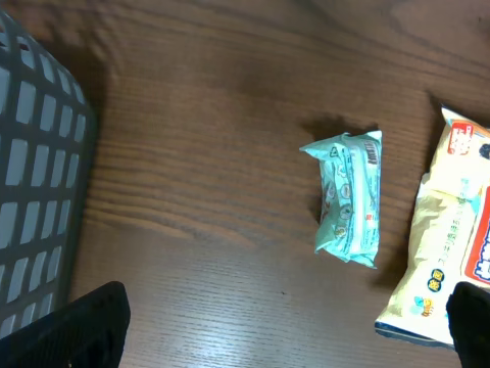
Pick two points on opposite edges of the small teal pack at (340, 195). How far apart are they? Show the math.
Real size ≈ 10.6 cm
Endpoints: (340, 135), (340, 258)
Size in pixels = 258 - 135 = 123 px
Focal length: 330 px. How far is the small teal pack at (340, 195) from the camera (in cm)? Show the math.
Distance from the camera = focal length · real size / size in pixels = 330 · 10.6 / 123 = 28.4 cm
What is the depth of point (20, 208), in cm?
20.3
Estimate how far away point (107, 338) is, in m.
0.089
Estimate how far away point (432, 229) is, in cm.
28.9
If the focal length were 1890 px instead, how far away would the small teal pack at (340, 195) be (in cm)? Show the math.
Distance from the camera = focal length · real size / size in pixels = 1890 · 10.6 / 123 = 162.9 cm
